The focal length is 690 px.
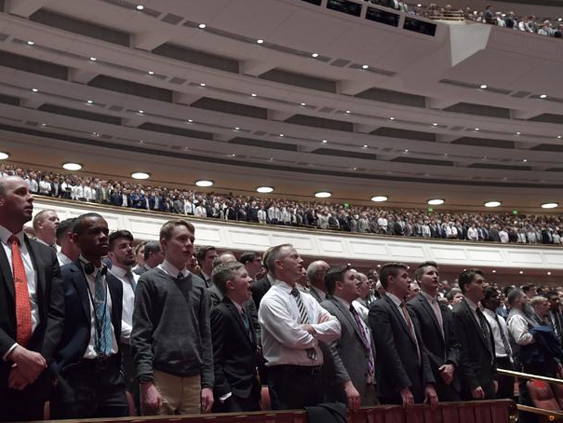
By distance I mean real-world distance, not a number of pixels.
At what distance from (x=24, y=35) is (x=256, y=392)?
11657 millimetres

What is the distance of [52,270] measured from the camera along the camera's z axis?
2954 mm

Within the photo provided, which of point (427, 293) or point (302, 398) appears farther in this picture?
point (427, 293)

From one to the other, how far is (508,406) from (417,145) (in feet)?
58.5

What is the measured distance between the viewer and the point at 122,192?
15.8m

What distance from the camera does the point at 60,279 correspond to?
3021 millimetres

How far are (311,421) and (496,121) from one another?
1867 cm

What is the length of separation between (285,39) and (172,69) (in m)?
2.68

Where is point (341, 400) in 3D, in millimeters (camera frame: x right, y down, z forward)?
(363, 1143, 4253)

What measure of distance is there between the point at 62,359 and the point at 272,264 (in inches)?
64.9

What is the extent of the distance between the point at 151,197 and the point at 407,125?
327 inches

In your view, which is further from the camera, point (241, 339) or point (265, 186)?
point (265, 186)

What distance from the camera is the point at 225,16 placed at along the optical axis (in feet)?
47.3

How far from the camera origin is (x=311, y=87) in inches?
721

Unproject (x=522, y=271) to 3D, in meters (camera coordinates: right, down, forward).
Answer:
(7.03, 1.76, 21.01)

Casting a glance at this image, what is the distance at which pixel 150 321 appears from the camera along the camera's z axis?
11.9 ft

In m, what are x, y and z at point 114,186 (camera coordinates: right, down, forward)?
(-3.96, -0.59, 16.22)

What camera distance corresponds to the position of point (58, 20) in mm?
13949

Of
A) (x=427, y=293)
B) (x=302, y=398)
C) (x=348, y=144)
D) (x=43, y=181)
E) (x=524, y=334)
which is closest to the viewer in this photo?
(x=302, y=398)

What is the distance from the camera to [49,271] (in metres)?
2.93

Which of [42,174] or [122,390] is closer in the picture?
[122,390]

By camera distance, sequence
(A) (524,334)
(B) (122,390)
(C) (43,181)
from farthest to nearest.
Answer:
(C) (43,181)
(A) (524,334)
(B) (122,390)

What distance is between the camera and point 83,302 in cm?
315
